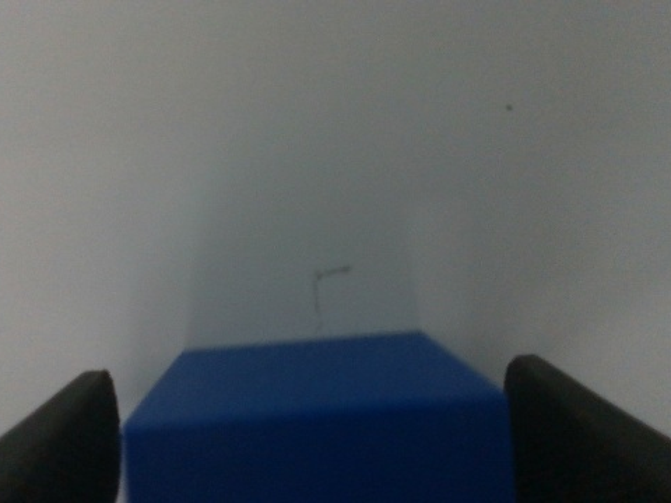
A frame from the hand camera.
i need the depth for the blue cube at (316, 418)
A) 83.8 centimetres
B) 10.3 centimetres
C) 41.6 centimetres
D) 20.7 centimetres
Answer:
B)
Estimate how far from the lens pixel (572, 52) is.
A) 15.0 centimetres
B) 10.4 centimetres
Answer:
A)
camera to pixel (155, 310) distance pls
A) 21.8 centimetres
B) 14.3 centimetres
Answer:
B)
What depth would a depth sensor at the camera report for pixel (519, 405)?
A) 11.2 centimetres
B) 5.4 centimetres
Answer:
A)
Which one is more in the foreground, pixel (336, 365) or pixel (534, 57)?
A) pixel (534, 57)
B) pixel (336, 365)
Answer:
B)
